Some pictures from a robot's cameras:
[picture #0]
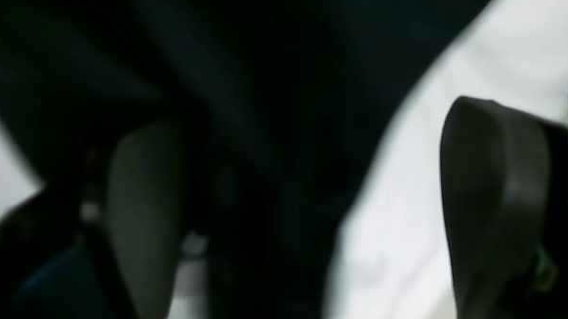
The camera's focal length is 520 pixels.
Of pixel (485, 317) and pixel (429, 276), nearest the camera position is pixel (485, 317).
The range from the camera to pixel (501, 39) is 25.9cm.
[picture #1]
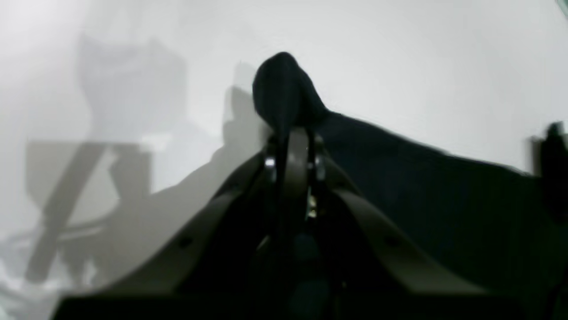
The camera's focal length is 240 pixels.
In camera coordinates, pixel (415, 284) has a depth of 5.1cm.
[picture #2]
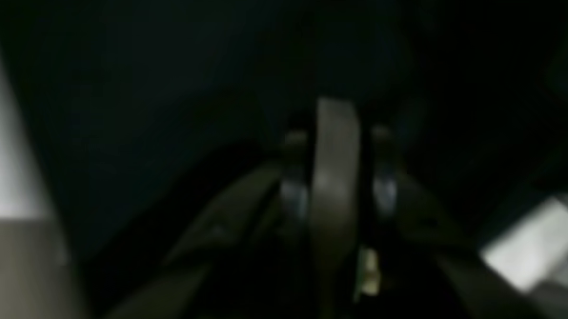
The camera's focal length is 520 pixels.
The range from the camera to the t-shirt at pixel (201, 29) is 18.4cm.
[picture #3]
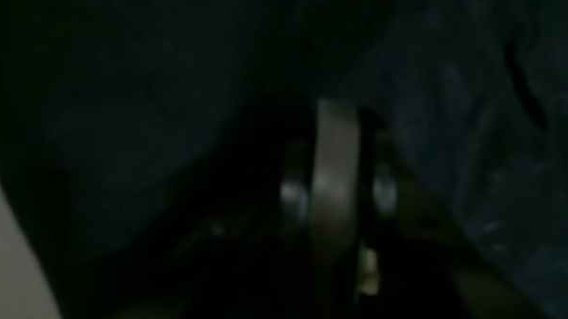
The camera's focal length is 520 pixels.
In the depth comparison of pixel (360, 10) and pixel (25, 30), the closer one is pixel (25, 30).
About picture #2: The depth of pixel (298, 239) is 9.6cm.
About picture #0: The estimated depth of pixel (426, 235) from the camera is 26.7cm.
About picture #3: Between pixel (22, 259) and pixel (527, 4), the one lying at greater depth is pixel (527, 4).
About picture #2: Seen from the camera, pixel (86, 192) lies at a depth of 17.1cm.
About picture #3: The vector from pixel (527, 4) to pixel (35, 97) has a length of 16.7cm.
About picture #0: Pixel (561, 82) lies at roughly 27.4cm from the camera.
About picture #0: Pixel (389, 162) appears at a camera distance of 25.2cm.
